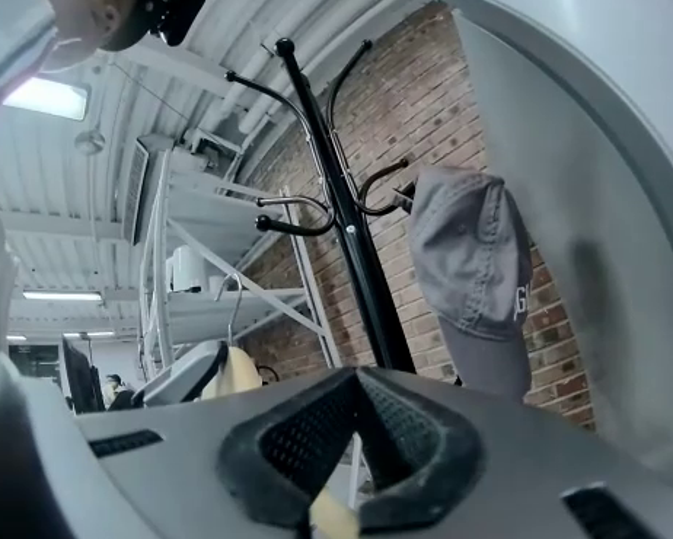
Which is closer to the camera if you compare pixel (x=378, y=203) and pixel (x=262, y=278)?

pixel (x=378, y=203)

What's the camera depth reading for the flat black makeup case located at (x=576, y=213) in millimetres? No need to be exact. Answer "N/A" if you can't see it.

N/A

Please tell me whether pixel (x=172, y=345) or pixel (x=163, y=128) is farther from the camera.

pixel (x=163, y=128)

